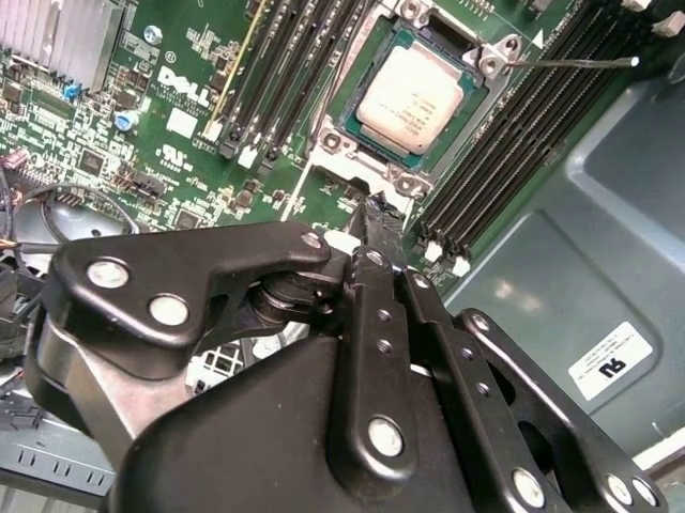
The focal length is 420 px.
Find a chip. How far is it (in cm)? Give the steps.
Position in the image: (412, 96)
Edge pixels: (385, 137), (439, 57)
Size in pixels = √((439 - 385)² + (137 - 57)²) = 97 px
True size ≈ 4.4 cm
Distance from the camera = focal length · true size / size in pixels = 420 · 4.4 / 97 = 19.1 cm
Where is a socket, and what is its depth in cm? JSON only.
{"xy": [333, 142], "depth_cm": 22.0}
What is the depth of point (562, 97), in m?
0.21
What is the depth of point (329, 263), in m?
0.12
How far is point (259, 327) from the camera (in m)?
0.11
